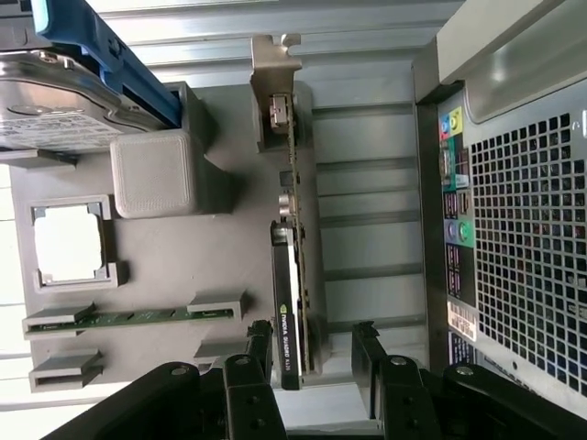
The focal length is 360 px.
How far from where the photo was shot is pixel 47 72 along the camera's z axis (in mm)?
119

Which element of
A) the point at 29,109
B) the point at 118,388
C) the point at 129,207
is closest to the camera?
the point at 129,207

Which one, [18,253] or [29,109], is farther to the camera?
[18,253]

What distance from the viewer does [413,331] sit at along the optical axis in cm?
27.1

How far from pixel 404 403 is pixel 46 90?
0.15 metres

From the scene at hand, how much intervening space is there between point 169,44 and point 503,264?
0.854 ft

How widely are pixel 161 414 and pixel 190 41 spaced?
0.25 meters

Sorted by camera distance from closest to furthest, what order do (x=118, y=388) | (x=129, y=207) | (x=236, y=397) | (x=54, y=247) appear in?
(x=236, y=397), (x=129, y=207), (x=54, y=247), (x=118, y=388)

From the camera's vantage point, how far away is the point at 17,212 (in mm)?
259

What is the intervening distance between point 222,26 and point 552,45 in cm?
20.6

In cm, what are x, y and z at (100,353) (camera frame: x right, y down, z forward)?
(-14.3, 9.6, 26.5)

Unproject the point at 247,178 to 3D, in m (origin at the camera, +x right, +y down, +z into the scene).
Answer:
(-0.033, -0.033, 0.260)

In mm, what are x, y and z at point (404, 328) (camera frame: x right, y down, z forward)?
(85, 79, 271)

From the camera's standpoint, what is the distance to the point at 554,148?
14.5 cm

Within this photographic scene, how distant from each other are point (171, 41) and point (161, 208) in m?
0.19

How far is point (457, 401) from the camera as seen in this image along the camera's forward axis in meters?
0.09

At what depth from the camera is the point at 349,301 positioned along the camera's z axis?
27.0 centimetres

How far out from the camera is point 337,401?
10.77 inches

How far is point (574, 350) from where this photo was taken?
14.3cm

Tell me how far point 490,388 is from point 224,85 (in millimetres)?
243

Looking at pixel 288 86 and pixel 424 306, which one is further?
pixel 424 306

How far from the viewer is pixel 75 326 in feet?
0.79

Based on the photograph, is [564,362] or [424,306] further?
[424,306]
